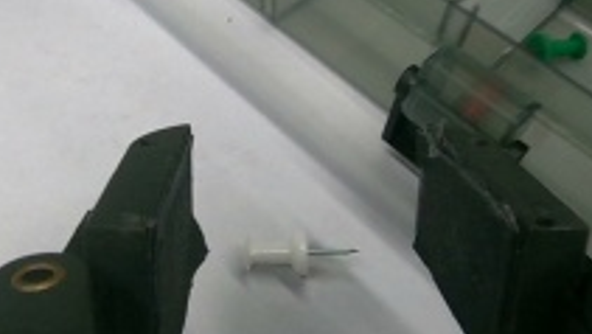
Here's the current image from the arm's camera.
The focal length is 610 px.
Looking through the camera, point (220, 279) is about 4.9 inches away.
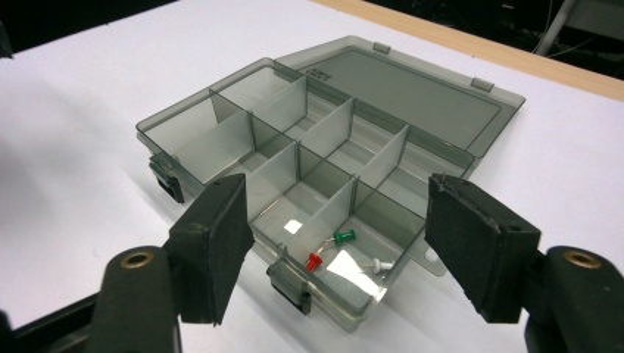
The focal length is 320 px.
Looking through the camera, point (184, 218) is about 2.9 inches away.
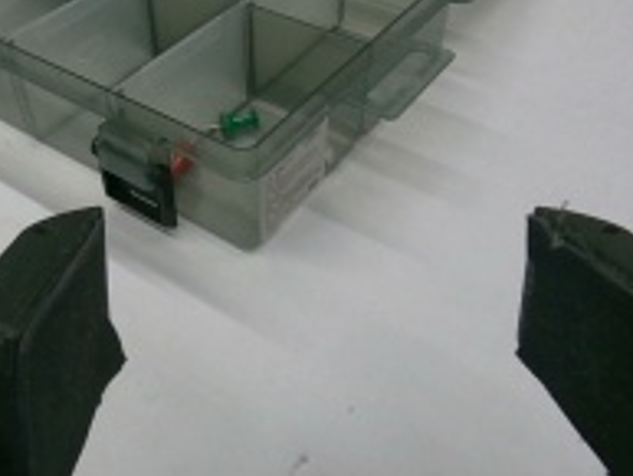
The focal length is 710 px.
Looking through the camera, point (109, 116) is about 8.0 inches away.
